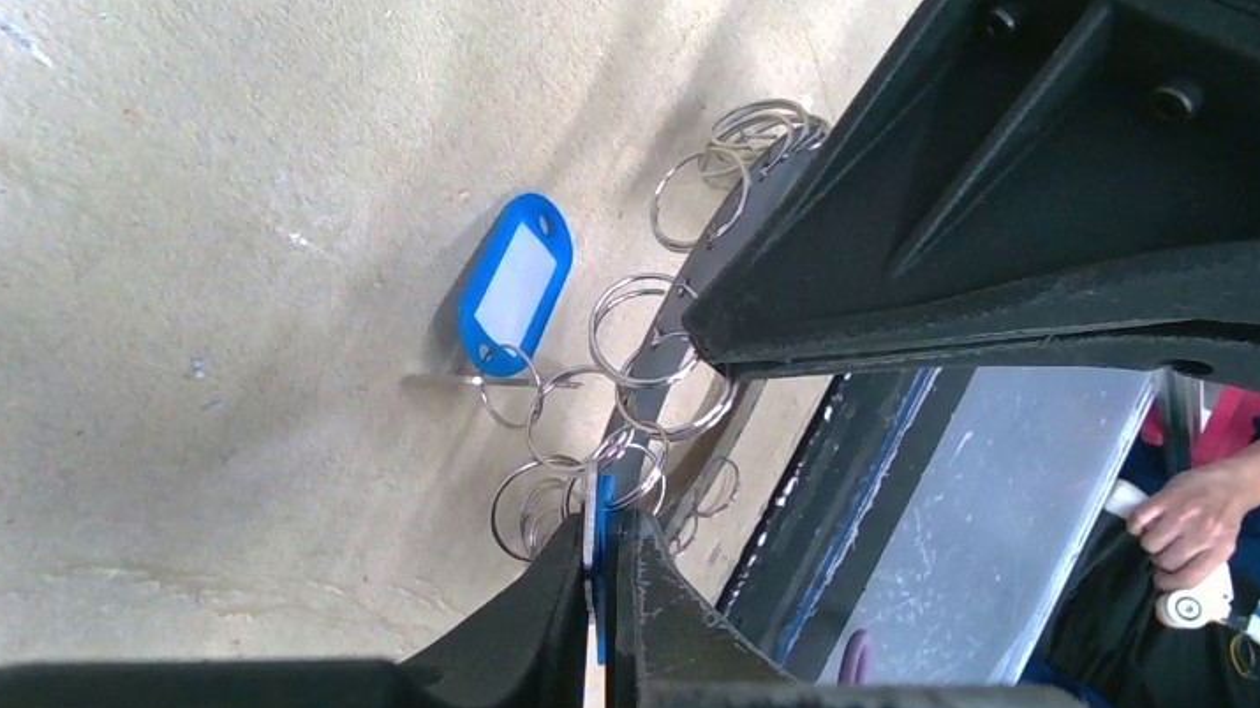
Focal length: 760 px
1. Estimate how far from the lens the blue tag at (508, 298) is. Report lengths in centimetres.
17.8 cm or so.
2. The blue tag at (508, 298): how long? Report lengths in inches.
1.7 in end to end.
